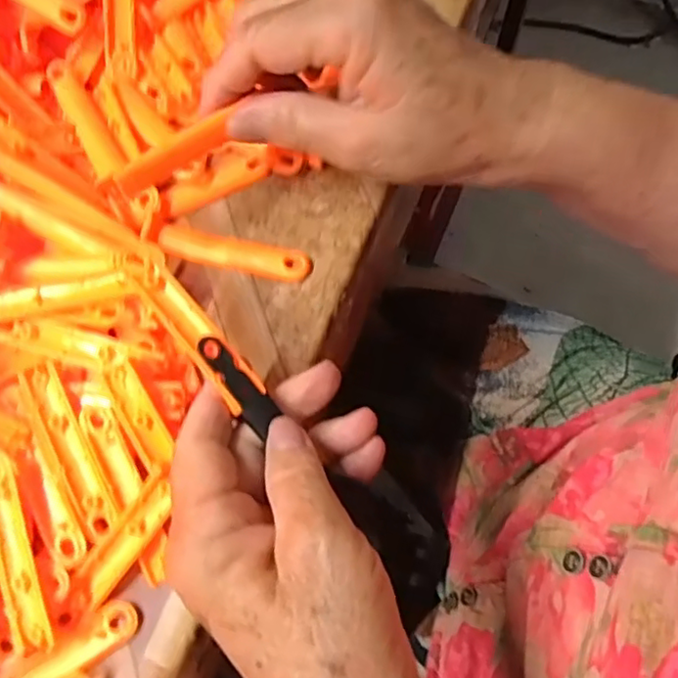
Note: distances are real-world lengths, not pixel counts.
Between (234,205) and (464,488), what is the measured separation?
0.802ft

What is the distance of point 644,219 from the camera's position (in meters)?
0.292

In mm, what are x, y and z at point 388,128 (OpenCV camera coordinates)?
(19, -79, 252)

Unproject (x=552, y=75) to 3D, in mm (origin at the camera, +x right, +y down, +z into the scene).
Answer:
(87, -105, 271)

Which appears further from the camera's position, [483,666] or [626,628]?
[483,666]

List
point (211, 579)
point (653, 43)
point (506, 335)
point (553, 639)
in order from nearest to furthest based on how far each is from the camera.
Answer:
point (211, 579)
point (553, 639)
point (506, 335)
point (653, 43)

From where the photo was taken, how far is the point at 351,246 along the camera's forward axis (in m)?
0.307

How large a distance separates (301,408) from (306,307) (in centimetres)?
5.7

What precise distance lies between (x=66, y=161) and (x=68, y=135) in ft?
0.052

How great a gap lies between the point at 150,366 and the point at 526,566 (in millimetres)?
194

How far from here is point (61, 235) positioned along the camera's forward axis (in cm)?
29.6

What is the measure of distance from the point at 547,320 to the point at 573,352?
0.113 feet

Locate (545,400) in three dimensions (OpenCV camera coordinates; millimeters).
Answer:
(136, 42, 418)

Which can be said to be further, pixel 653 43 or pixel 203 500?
pixel 653 43

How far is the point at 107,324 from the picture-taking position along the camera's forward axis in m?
0.272

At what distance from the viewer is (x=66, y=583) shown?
240 millimetres

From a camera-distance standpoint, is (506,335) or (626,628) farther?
(506,335)

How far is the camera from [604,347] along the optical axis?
0.445m

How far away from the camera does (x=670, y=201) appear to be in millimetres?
284

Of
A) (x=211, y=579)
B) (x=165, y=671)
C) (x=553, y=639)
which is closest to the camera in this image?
(x=211, y=579)

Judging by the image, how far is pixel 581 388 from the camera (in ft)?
1.380

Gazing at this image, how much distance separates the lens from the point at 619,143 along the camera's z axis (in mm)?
267

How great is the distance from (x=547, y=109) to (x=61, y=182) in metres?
0.211
